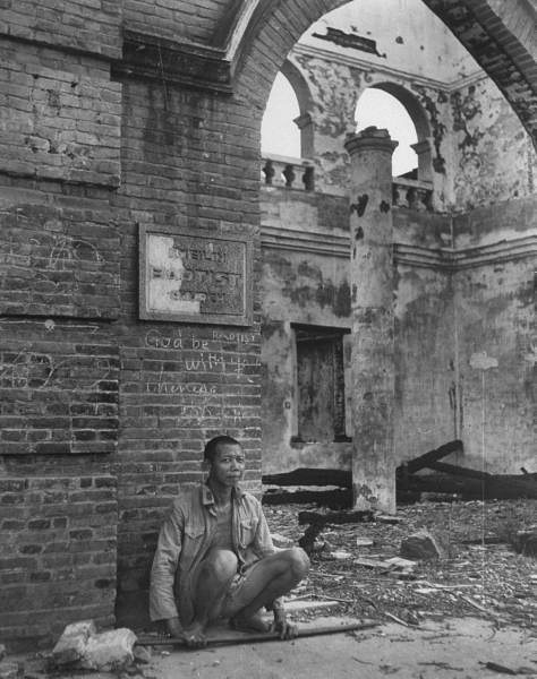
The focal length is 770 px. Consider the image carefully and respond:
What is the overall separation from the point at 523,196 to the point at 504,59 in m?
6.55

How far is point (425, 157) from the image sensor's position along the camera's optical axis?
15.1 metres

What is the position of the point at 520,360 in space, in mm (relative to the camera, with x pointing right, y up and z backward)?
(4586, -381, -14023)

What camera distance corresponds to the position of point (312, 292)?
13.3m

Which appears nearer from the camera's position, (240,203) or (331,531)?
(240,203)

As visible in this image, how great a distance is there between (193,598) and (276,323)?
837cm

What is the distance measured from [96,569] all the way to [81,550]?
16 cm

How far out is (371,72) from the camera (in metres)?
14.2

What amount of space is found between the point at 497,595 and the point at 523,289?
883 centimetres

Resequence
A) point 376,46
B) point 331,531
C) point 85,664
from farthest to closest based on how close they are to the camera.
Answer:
point 376,46
point 331,531
point 85,664

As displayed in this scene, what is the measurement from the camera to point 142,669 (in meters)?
4.22

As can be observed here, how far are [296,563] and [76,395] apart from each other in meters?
1.70

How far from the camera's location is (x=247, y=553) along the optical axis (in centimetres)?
502

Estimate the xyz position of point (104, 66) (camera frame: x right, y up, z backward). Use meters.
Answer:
(-1.05, 1.76, -4.96)

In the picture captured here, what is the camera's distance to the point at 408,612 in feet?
18.1

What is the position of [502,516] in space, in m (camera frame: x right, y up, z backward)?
(3.28, -2.49, -10.81)

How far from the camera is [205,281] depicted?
17.5 feet

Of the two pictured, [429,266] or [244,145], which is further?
[429,266]

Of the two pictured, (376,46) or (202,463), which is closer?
(202,463)

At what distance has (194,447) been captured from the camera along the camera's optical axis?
5.24 meters

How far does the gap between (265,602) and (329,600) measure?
4.04 ft

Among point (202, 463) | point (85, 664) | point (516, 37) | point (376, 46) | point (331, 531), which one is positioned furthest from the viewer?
point (376, 46)

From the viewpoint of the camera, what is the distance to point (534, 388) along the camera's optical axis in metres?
13.8
